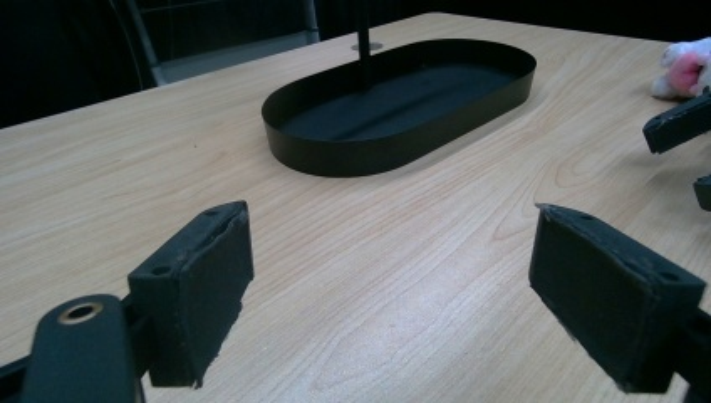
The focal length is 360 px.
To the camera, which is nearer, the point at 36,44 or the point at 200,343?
the point at 200,343

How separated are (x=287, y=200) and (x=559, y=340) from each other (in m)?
0.183

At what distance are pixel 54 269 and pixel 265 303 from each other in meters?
0.143

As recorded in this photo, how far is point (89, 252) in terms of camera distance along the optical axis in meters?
0.233

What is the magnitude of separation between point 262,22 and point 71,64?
2.752 ft

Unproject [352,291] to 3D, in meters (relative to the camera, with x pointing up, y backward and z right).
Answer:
(-0.048, -0.193, 0.000)

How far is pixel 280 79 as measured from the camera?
0.473 m

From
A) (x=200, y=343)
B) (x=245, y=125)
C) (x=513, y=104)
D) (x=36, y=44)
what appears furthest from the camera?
(x=36, y=44)

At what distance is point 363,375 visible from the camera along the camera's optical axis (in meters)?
0.157

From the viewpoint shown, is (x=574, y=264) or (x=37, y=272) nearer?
(x=574, y=264)

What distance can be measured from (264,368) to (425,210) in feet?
0.445

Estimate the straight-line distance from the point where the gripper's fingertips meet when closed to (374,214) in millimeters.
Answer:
129

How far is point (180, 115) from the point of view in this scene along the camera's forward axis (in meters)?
0.404

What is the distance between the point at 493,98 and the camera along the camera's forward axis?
1.044 ft

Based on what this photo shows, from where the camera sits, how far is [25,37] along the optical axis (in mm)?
1224

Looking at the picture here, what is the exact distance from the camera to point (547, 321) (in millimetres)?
170

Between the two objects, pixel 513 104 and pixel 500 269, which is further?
pixel 513 104

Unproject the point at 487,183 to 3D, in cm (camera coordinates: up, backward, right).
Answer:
(1.2, -25.8, 9.5)

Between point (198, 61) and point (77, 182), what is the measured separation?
158.5 centimetres

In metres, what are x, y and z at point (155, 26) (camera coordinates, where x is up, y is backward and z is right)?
(0.753, -1.552, -0.857)

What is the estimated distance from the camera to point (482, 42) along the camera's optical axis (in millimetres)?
428

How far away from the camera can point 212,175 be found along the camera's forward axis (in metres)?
0.295

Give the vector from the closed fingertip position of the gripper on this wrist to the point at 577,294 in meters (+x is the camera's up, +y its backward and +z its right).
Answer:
(-0.014, 0.034, 0.038)

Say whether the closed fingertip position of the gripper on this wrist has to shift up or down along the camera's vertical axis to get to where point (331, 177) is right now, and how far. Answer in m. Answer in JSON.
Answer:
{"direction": "up", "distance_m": 0.025}

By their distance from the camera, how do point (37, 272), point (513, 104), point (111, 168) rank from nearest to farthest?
1. point (37, 272)
2. point (111, 168)
3. point (513, 104)

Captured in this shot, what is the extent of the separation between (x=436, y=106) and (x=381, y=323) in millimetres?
250

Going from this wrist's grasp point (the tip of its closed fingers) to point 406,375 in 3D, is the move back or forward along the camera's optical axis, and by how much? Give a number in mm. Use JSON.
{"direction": "forward", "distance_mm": 43}
